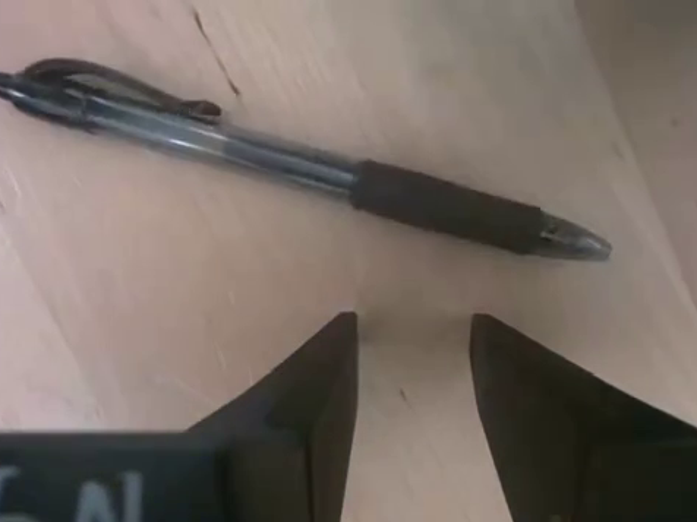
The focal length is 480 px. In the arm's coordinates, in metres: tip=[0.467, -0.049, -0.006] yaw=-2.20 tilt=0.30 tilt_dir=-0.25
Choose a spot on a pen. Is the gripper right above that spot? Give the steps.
Pen: pixel (72, 92)
Going straight down, the gripper lands at: (420, 343)
Error right in the picture ≈ -0.077 m
Error up in the picture ≈ 0.057 m
Picture right, in the arm's axes = (cos(yaw), sin(yaw)) = (cos(-2.20), sin(-2.20)) = (-0.589, -0.808)
Picture up, in the arm's axes = (-sin(yaw), cos(yaw)) = (0.808, -0.589)
Move = error right * picture right + error up * picture up = -0.077 * (-0.589, -0.808) + 0.057 * (0.808, -0.589) = (0.091, 0.029) m
Goal = tip + move = (0.467, -0.049) + (0.091, 0.029) = (0.558, -0.020) m
Distance to move = sqrt(0.091^2 + 0.029^2) = 0.096 m
Lined up (within 0.02 m)? 0.096 >= 0.02, so no
